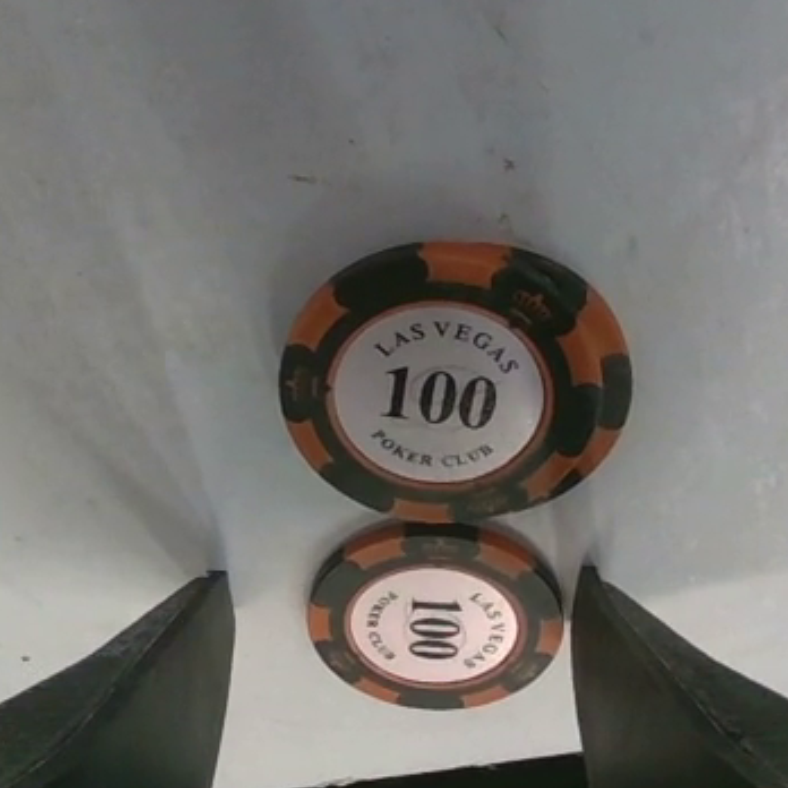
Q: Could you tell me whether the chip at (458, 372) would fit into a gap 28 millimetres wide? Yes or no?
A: no
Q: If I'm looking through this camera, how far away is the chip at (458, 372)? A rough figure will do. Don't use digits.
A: one hundred twenty-one millimetres
